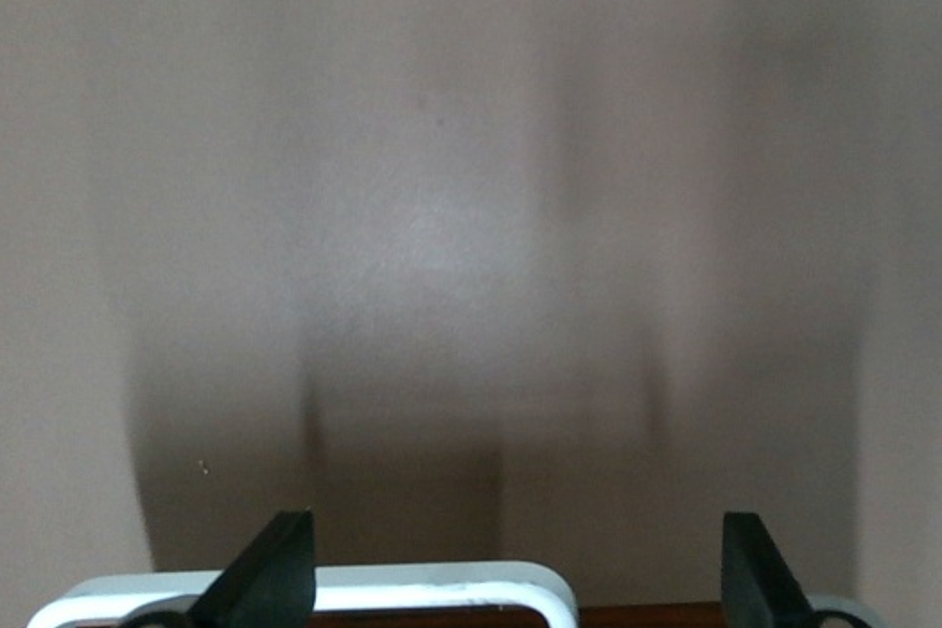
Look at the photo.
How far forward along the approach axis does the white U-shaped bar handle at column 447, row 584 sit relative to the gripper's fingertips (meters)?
~0.039 meters

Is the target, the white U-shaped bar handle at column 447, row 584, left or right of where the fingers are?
left

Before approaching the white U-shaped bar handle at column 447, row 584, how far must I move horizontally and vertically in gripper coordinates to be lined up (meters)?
left: 0.024 meters, down: 0.036 meters

